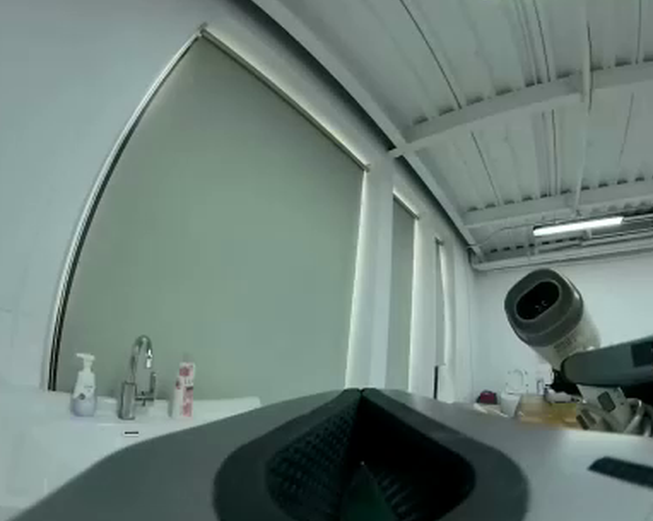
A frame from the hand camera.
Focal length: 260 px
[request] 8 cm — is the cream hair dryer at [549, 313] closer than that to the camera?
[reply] no
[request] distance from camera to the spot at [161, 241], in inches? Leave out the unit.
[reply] 37.0
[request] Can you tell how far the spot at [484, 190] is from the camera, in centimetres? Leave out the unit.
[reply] 252.1
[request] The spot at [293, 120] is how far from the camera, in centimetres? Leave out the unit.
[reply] 155.4
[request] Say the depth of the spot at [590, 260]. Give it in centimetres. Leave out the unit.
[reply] 261.6
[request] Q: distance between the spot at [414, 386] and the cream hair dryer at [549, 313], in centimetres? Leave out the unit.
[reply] 236.9
